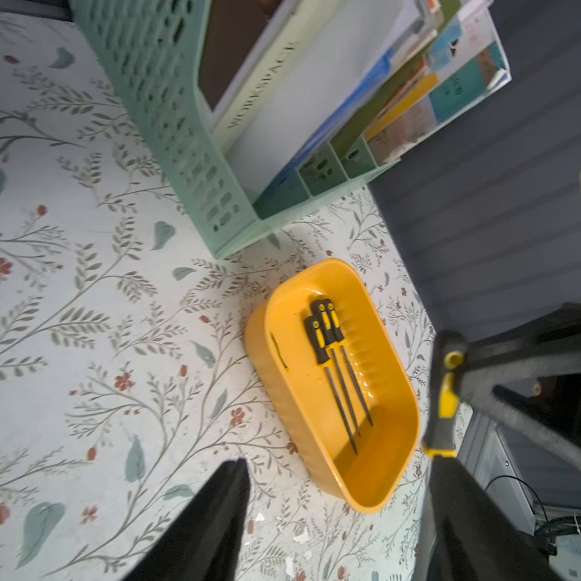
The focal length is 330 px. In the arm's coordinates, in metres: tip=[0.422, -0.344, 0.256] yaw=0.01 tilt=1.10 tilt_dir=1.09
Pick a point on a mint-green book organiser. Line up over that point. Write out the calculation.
Mint-green book organiser: pixel (144, 35)
Going straight down, the gripper lands at: (131, 460)
Error right in the image ≈ -0.080 m (measured in the arm's xy plane; from this camera angle, the point appears right of the landing spot)
Error up in the image ≈ 0.301 m
Image right, in the arm's axes = (cos(yaw), sin(yaw)) = (cos(0.01), sin(0.01)) = (1.000, 0.010)
Image up, in the arm's axes = (-sin(yaw), cos(yaw)) = (-0.010, 1.000)
Move = error right * image right + error up * image up = -0.080 * (1.000, 0.010) + 0.301 * (-0.010, 1.000) = (-0.083, 0.300) m
Target = tip + move = (0.422, -0.344) + (-0.083, 0.300) = (0.339, -0.044) m
Distance to move = sqrt((-0.083)^2 + 0.300^2) = 0.311 m
Lined up already (within 0.02 m)? 0.311 >= 0.02, so no
